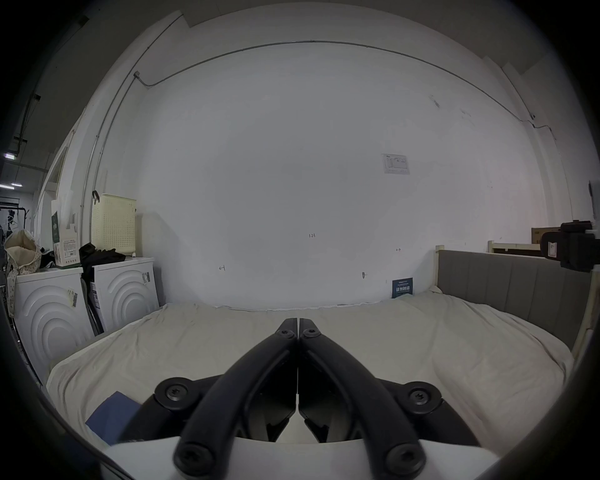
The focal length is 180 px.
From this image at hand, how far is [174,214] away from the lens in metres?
1.202

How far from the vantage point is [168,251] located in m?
1.206

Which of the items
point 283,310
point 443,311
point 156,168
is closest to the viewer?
point 443,311

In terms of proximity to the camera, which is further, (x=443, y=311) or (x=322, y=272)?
(x=322, y=272)

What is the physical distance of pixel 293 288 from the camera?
116.3 centimetres

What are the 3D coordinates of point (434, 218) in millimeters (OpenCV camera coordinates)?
(1041, -174, 1128)

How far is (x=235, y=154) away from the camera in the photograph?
117.7 cm

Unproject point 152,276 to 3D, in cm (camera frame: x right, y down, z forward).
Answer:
(-115.1, 27.3, 105.1)

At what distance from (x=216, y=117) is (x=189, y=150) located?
0.372 meters

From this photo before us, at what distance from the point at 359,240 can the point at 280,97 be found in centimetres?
130.9

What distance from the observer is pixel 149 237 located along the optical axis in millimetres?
1216

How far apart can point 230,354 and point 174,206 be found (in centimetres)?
122.5

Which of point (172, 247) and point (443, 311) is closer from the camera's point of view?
point (443, 311)

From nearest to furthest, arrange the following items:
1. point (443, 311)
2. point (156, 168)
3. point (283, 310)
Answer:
point (443, 311) < point (283, 310) < point (156, 168)

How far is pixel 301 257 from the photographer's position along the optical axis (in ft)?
3.818

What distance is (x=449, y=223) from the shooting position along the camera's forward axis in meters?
1.121

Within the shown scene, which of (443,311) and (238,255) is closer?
(443,311)

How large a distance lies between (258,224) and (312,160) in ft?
1.917

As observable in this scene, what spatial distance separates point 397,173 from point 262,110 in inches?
45.86

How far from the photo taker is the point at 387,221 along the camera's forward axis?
114.4 cm

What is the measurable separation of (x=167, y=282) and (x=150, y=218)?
1.944 feet

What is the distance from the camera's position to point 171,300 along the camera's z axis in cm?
120.4

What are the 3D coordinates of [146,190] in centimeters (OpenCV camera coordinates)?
(-144.8, -47.5, 121.8)
